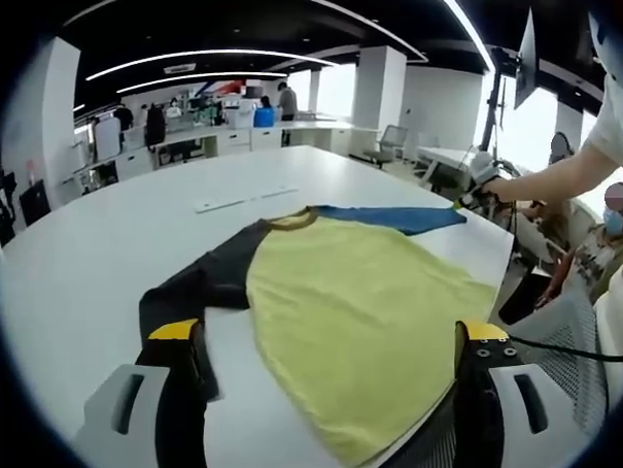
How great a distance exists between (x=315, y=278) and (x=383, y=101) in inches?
177.98

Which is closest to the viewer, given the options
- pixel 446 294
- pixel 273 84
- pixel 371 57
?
pixel 446 294

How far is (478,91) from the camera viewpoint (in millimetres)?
2903

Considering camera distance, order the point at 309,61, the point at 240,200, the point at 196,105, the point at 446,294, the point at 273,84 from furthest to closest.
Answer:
the point at 273,84
the point at 309,61
the point at 196,105
the point at 240,200
the point at 446,294

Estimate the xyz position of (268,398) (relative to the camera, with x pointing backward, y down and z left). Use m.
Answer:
(-0.172, 0.166, 0.047)

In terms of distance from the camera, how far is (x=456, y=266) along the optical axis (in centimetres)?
34.9

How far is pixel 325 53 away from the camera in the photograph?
4.409m

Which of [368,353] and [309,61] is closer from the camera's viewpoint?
[368,353]

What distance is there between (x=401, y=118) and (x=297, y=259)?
5691mm

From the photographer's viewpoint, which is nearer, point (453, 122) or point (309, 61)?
point (453, 122)

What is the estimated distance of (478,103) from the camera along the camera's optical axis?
3.021m

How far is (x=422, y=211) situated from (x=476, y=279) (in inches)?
11.02

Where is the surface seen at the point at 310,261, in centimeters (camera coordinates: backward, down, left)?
(-35.6, 4.5, 0.2)

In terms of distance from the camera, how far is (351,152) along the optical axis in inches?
137.99

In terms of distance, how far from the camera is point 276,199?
565mm

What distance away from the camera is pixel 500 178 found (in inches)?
14.60

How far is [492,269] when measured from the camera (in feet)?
1.124

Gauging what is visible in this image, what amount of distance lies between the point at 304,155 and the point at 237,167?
1.210 ft

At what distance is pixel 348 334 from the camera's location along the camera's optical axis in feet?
0.788

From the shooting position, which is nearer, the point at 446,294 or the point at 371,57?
the point at 446,294

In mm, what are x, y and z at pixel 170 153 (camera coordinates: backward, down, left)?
(-2608, -1185, 2134)

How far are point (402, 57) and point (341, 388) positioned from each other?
545.8cm

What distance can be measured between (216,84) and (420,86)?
585.5cm
